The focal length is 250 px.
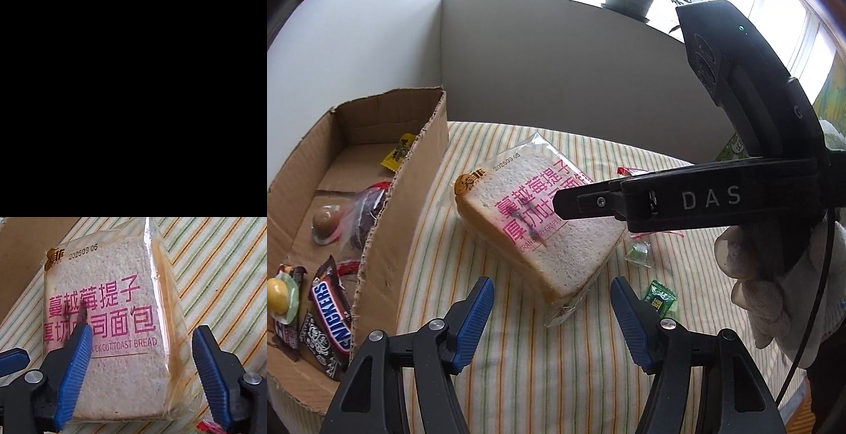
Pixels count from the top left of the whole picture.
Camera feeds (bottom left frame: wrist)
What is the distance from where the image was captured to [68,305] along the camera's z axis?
14.0 cm

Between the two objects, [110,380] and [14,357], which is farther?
[14,357]

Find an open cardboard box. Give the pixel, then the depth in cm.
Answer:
(41,237), 18.0 cm

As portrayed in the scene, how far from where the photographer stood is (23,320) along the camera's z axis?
19.9 centimetres

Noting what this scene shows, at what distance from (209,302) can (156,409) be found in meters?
0.07

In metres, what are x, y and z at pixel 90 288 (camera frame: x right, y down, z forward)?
(-0.024, -0.020, 0.135)

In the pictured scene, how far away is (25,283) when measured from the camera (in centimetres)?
20.1

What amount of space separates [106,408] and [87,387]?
0.01 metres

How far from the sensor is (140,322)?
120 millimetres

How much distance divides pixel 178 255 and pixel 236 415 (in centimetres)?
11.5

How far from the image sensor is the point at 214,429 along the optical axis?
11.9cm

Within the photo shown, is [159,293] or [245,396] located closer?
[245,396]

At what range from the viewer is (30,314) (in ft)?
0.65

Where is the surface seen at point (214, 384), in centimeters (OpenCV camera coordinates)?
(2.9, 2.3, 8.7)

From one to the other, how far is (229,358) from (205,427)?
0.05m

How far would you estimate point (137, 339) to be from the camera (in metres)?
0.12

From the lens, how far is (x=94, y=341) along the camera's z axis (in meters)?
0.13
